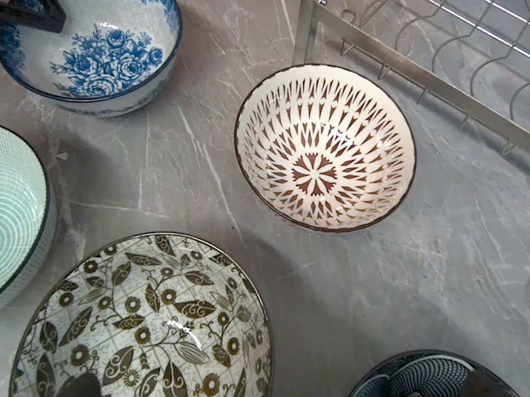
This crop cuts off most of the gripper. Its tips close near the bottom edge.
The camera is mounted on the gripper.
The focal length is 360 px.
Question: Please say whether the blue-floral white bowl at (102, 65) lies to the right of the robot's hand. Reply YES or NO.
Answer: NO

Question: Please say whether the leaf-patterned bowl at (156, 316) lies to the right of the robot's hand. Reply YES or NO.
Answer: NO

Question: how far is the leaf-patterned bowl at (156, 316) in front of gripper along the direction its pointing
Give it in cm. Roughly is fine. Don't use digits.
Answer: ten centimetres

